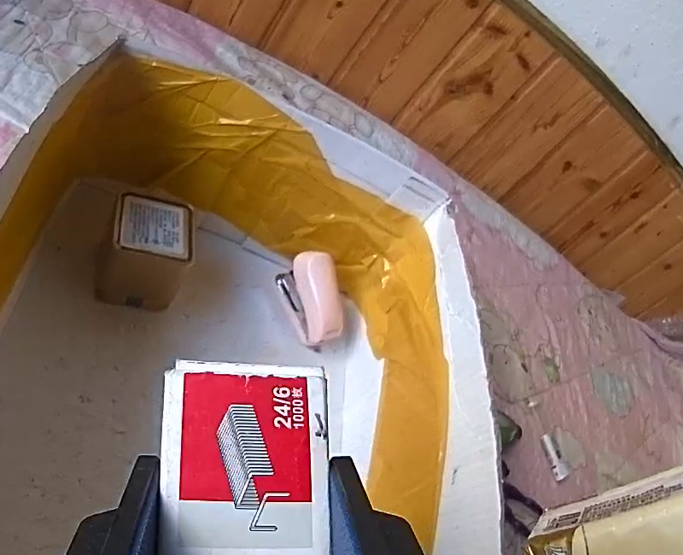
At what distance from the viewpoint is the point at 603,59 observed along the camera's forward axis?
46.4 centimetres

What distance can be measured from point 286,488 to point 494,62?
496 millimetres

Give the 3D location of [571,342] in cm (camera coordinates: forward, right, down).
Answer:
(57.7, 27.5, 6.8)

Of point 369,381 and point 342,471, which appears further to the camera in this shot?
point 369,381

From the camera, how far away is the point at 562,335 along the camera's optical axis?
57.1 centimetres

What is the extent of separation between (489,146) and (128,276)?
0.43 metres

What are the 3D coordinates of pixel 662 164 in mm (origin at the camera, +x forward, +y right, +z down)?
(517, 376, -140)

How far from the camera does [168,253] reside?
274 millimetres

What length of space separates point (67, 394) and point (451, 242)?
0.24 meters

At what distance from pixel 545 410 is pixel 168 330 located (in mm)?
369

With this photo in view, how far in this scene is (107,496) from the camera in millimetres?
228

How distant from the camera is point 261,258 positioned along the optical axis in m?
0.37

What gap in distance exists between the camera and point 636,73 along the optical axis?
0.46 metres

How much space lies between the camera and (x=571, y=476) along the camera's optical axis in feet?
1.49

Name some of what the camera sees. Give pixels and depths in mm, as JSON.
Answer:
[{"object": "pink stapler", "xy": [317, 295], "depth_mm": 351}, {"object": "white storage box", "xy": [462, 367], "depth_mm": 269}, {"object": "small brown carton", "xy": [145, 251], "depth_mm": 268}]

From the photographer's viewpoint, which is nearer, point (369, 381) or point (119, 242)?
point (119, 242)

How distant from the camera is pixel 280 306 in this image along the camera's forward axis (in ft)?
1.18

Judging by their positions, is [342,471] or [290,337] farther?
[290,337]
